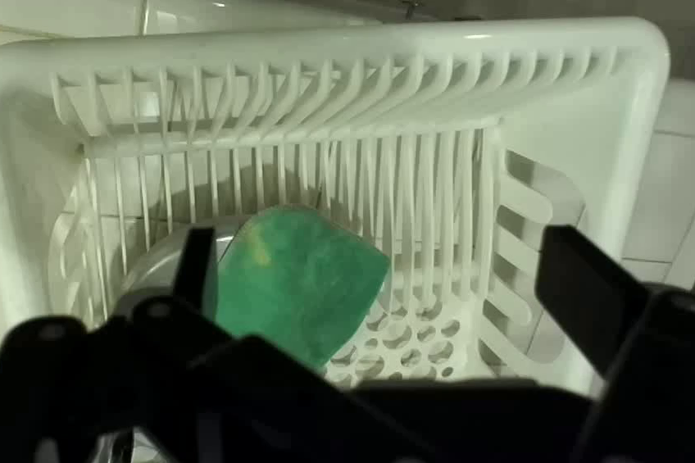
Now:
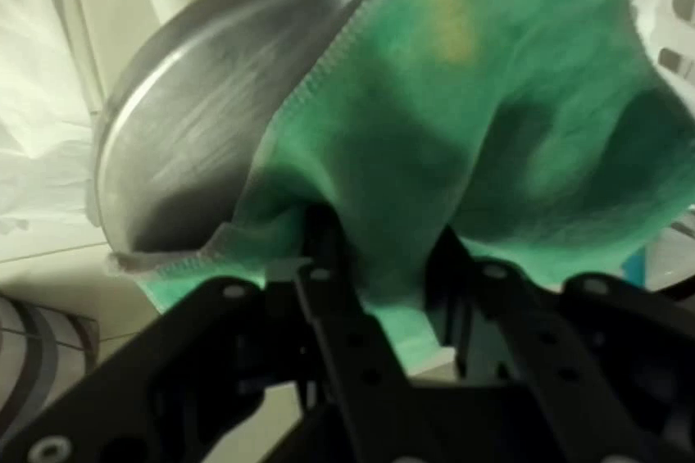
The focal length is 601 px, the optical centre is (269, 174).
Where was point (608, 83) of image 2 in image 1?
out of view
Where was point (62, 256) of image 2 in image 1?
out of view
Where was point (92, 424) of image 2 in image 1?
on the gripper
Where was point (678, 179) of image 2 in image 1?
out of view
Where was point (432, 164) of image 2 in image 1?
out of view
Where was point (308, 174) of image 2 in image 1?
out of view
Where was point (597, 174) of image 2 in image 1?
out of view
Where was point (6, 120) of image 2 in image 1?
out of view
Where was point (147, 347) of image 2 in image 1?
on the gripper
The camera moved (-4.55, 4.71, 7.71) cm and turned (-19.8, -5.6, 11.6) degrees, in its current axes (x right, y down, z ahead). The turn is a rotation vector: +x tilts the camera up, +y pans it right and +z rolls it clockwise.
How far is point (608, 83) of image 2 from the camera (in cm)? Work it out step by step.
Same point in image 1: out of view, so can't triangulate
Depth ≈ 13.5 cm
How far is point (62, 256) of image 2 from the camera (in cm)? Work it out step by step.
Same point in image 1: out of view, so can't triangulate
Depth ≈ 45.5 cm
